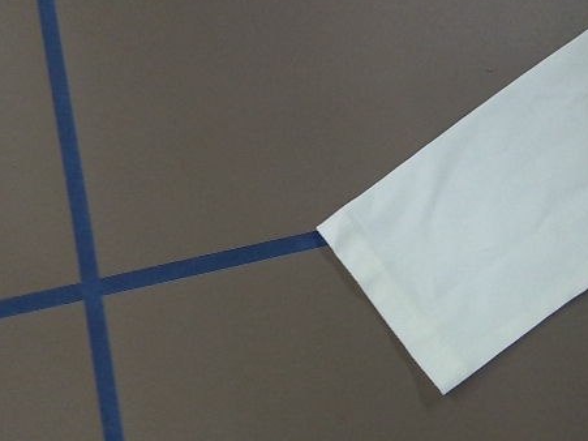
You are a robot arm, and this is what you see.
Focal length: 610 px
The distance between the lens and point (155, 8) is 377 millimeters.
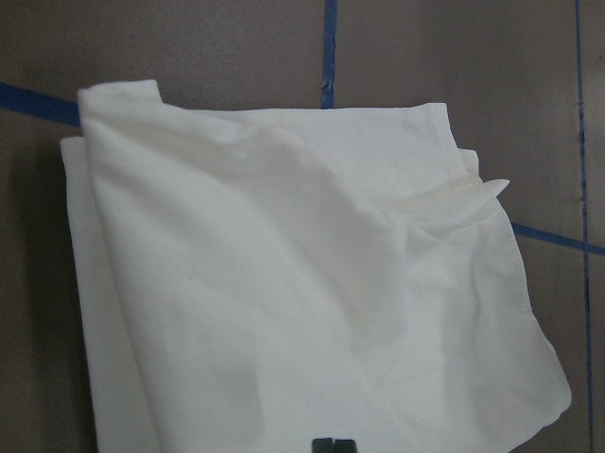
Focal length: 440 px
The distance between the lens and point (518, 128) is 421 millimeters.
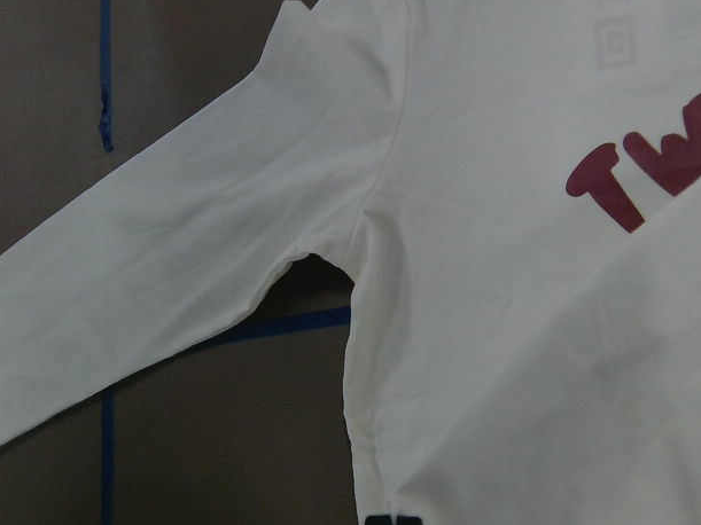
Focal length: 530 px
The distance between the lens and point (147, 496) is 315 millimeters.
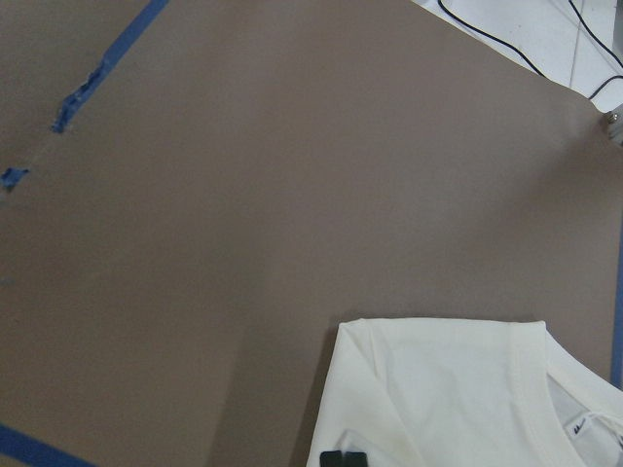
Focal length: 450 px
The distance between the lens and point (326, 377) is 252 millimeters.
